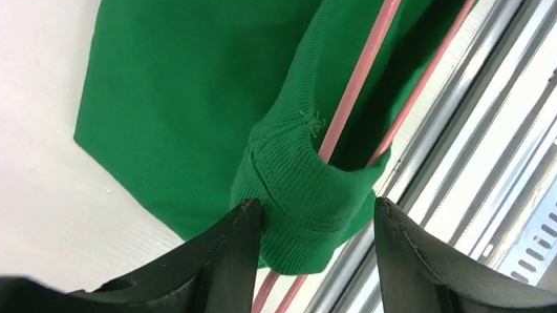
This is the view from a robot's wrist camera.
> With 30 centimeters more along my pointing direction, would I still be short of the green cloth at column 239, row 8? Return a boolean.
false
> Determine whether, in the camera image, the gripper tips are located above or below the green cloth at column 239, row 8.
below
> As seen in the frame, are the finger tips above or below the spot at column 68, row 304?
above
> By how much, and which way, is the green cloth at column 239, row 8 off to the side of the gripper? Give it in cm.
4.7 centimeters to the left
